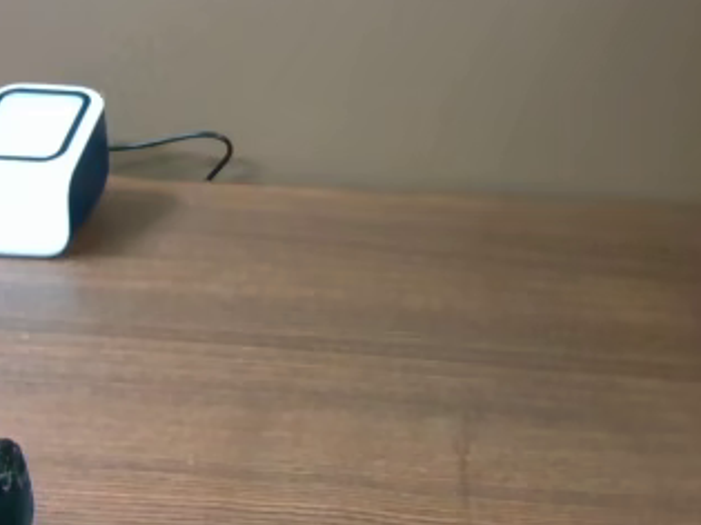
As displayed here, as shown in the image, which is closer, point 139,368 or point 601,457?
point 601,457

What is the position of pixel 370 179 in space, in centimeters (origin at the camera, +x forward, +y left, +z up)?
(63.5, -1.8, 7.4)

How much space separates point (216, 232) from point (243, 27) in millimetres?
169

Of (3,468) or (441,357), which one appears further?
(441,357)

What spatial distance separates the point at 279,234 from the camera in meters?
0.549

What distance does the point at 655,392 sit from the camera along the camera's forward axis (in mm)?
405

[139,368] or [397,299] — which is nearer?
[139,368]

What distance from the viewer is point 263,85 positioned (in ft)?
1.963

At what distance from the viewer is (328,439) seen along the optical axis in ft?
1.196

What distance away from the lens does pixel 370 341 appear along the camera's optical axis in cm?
43.7

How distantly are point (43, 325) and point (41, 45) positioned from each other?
0.897 ft

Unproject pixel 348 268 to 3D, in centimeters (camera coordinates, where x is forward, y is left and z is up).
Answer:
(51.3, 0.1, -0.3)

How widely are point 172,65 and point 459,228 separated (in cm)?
27.1

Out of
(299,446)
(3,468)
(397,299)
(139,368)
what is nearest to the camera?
(3,468)

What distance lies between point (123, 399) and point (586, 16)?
0.443m

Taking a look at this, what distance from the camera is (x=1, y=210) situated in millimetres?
488

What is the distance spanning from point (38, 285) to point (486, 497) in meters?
0.311

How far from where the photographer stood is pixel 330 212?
0.587m

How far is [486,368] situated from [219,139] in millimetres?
326

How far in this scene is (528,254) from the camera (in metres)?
0.540

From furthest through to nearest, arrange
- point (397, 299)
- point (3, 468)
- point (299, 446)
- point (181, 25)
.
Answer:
point (181, 25), point (397, 299), point (299, 446), point (3, 468)

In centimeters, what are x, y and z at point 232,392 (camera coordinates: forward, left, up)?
(39.2, 6.2, -6.8)

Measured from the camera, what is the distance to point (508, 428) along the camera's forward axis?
1.231ft
